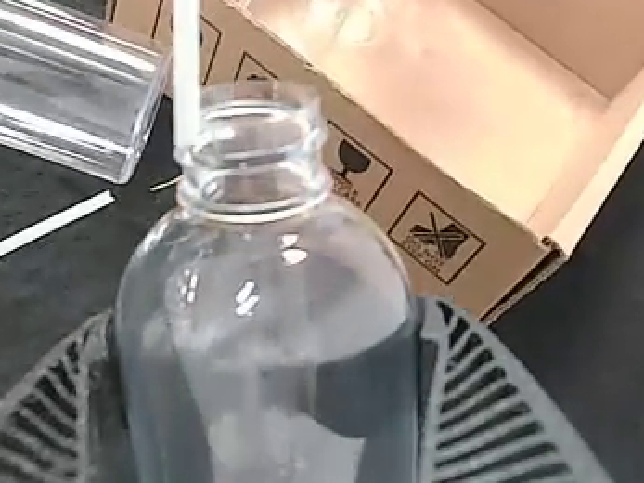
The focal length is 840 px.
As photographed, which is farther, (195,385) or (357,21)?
(357,21)

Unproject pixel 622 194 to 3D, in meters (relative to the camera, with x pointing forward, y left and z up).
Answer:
(0.316, -0.110, 0.018)

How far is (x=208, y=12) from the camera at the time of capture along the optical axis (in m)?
0.23

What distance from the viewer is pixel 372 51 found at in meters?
0.31

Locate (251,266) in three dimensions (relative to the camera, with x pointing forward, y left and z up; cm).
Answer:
(11.0, 0.9, -0.3)

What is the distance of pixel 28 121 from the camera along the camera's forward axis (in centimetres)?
22.0

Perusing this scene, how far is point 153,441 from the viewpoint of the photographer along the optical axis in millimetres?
117

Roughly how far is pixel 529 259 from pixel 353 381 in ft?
0.40

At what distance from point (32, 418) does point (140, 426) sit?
0.02 metres

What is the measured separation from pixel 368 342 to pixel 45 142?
0.466 ft

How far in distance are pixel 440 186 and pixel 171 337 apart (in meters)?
0.13

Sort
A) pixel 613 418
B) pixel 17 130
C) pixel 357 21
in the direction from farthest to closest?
1. pixel 357 21
2. pixel 613 418
3. pixel 17 130

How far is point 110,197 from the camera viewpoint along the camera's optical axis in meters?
0.23

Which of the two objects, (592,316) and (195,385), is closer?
(195,385)

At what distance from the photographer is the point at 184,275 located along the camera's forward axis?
0.11 metres

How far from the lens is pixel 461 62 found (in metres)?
0.33

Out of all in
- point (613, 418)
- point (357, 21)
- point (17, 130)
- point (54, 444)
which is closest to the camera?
point (54, 444)

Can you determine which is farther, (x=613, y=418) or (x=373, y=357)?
(x=613, y=418)

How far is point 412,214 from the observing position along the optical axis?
236 millimetres

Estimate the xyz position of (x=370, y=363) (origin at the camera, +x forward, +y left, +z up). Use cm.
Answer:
(11.4, -0.6, -1.6)

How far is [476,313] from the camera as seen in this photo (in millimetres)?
248

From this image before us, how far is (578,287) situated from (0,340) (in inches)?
7.11
